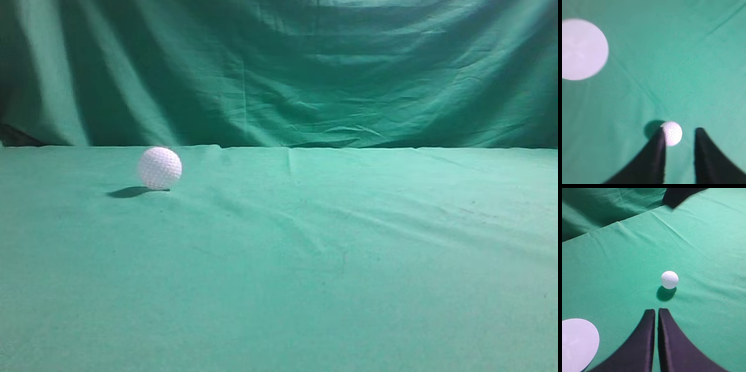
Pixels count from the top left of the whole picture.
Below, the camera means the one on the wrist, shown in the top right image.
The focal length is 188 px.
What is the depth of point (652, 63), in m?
0.377
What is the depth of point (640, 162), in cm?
7.5
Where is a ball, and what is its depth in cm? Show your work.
Position in the image: (672, 133)
Edge pixels: (669, 121), (676, 144)
Size in pixels = sqrt((676 - 669)^2 + (144 - 121)^2) = 24 px
Physical size ≈ 3.8 cm
Depth = focal length * physical size / size in pixels = 188 * 3.8 / 24 = 29.8 cm
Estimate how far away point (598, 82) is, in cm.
35.9
